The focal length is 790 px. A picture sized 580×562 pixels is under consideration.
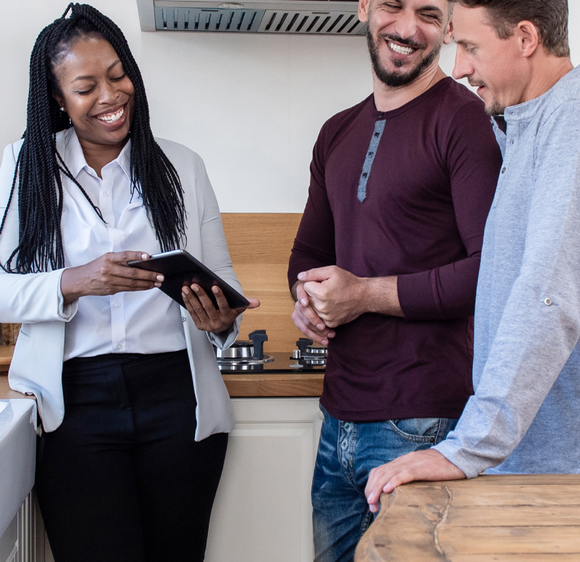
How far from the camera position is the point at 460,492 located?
35.3 inches

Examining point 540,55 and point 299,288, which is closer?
point 540,55

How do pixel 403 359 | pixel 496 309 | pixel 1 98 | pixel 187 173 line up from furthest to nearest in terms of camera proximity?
pixel 1 98
pixel 187 173
pixel 403 359
pixel 496 309

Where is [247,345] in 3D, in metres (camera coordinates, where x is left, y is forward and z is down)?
(0.11, 1.98, 0.16)

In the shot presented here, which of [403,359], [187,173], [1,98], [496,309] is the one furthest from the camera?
[1,98]

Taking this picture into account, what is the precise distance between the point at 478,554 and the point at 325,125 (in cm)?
113

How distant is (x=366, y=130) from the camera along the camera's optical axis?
153cm

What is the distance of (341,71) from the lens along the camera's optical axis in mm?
2353

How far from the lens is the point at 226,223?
232 cm

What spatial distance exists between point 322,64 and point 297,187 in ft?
1.23

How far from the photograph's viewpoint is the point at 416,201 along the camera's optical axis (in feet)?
4.56

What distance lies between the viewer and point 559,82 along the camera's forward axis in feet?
3.40

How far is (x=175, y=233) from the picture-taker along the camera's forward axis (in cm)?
160

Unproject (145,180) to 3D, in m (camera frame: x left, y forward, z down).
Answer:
(0.29, 1.59, -0.20)

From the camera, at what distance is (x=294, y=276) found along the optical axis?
1.69 metres

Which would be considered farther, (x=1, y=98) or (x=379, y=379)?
(x=1, y=98)

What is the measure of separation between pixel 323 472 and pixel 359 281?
412mm

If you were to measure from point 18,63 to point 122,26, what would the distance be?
307mm

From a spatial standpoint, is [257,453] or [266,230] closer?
[257,453]

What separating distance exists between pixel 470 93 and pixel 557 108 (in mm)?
488

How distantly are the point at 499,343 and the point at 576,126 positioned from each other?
279 millimetres

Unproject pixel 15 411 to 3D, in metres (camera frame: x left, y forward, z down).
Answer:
(0.48, 1.40, 0.23)

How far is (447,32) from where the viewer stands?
148 centimetres
